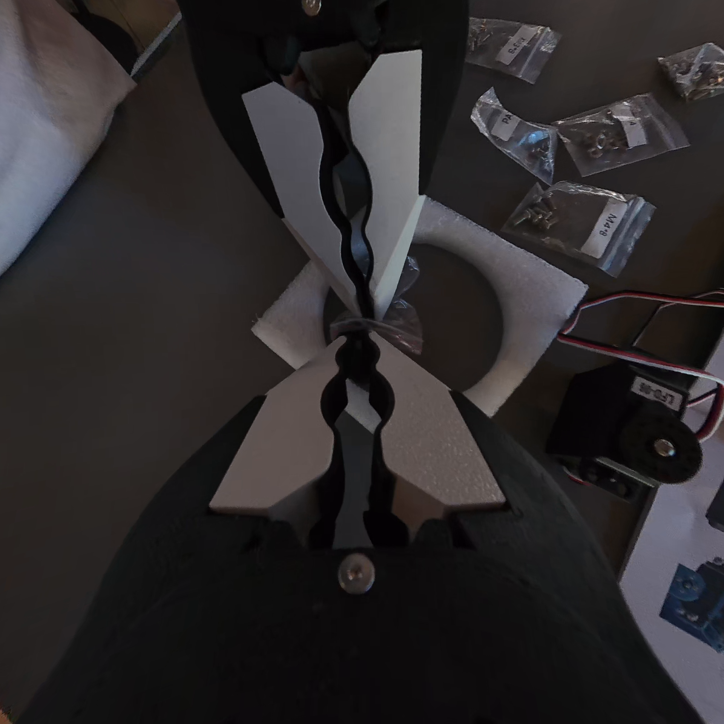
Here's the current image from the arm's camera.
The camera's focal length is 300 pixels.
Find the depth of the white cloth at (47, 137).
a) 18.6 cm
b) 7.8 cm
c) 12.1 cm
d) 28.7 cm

a)

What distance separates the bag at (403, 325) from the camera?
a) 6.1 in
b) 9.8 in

a)

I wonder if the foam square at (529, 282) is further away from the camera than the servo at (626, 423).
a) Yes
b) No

a)

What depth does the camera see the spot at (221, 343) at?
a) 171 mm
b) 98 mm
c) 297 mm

a)

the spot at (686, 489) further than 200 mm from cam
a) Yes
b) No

b)

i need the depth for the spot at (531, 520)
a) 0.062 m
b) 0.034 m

a)

